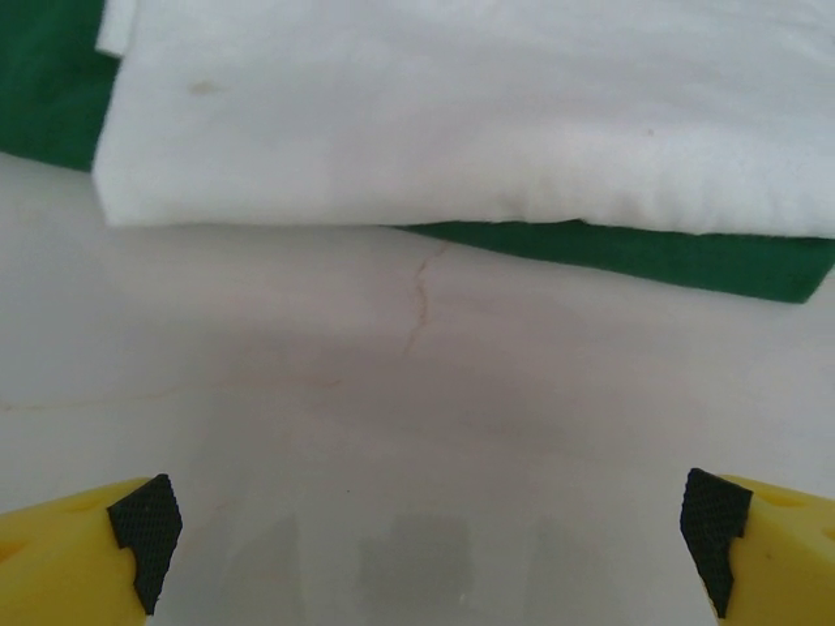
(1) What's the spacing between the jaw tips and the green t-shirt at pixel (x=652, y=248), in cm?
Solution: 11.1
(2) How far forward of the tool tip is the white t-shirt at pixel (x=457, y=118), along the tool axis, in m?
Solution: 0.081
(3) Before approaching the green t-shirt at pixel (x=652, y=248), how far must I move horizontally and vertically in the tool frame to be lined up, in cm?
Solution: 7.1 to the right, 2.1 up
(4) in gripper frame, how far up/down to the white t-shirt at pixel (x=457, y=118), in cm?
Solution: 5.9 up
